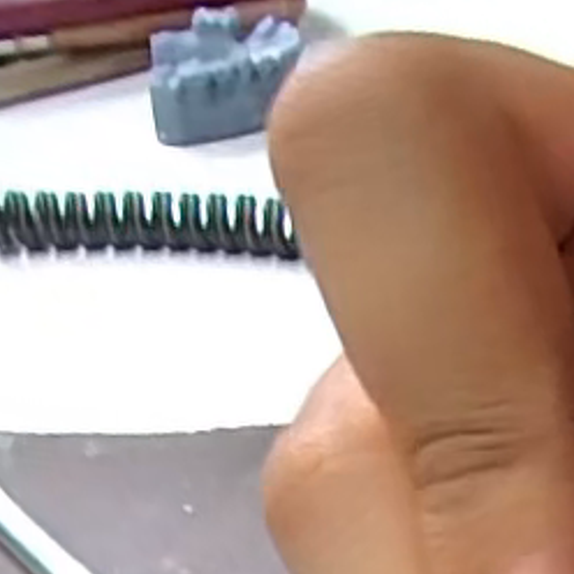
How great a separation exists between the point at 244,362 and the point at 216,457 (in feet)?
0.354

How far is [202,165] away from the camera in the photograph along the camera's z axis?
44.1 cm

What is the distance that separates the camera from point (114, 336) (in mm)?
389

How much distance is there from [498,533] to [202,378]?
0.305 m

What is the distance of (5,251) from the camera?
38.0 centimetres

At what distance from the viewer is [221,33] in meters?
0.480

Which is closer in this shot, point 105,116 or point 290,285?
point 290,285

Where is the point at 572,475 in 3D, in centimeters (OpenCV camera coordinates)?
(2.0, 1.3, 9.2)

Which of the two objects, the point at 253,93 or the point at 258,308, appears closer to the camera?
the point at 258,308

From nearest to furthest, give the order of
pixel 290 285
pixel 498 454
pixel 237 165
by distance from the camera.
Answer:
pixel 498 454, pixel 290 285, pixel 237 165

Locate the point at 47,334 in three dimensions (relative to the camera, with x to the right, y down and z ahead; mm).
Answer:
(-70, 14, 388)

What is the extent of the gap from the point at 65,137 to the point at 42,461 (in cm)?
19.6

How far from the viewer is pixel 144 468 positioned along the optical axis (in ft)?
0.938

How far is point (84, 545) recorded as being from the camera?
0.870 feet

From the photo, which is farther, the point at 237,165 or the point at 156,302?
the point at 237,165

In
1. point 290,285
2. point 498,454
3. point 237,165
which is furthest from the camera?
point 237,165

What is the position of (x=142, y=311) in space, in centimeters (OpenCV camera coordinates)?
(-4.2, 0.7, 38.4)

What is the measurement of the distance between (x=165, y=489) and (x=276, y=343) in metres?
0.112

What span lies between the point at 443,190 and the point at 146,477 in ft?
0.655

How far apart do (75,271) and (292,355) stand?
67 mm

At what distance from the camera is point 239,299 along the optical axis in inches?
14.99

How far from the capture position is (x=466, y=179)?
0.313 feet

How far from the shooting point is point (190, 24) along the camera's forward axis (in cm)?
48.5
